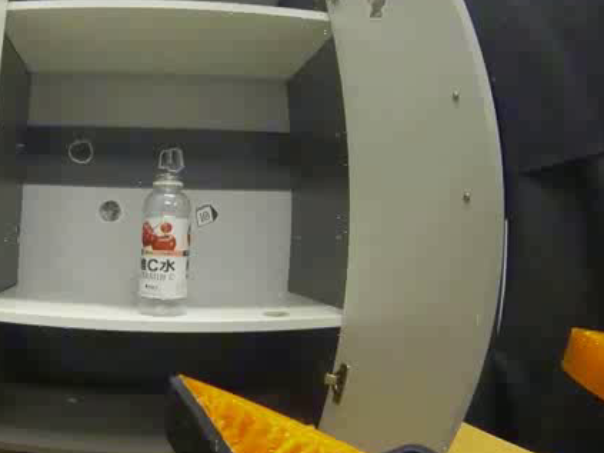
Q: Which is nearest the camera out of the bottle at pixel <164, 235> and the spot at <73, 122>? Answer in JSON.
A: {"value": "bottle at pixel <164, 235>"}
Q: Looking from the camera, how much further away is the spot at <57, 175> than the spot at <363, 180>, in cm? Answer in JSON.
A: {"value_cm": 12.2}
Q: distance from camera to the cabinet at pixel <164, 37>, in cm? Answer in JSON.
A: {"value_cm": 59.7}
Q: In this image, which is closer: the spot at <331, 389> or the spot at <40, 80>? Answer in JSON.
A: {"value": "spot at <331, 389>"}
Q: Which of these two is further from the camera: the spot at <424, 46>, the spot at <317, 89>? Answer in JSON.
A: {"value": "spot at <317, 89>"}
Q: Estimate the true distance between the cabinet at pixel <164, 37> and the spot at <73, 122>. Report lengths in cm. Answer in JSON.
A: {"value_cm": 23.9}
